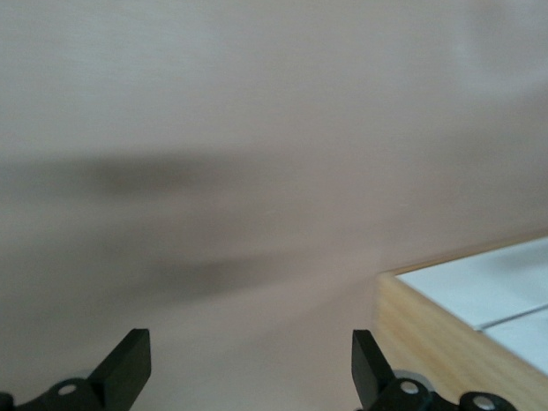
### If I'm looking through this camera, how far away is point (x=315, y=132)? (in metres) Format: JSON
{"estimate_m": 0.299}

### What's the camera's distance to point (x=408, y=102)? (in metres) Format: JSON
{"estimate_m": 0.325}

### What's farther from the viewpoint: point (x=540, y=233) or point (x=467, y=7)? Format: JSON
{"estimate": "point (x=540, y=233)"}

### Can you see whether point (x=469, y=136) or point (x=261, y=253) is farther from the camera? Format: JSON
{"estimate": "point (x=469, y=136)"}

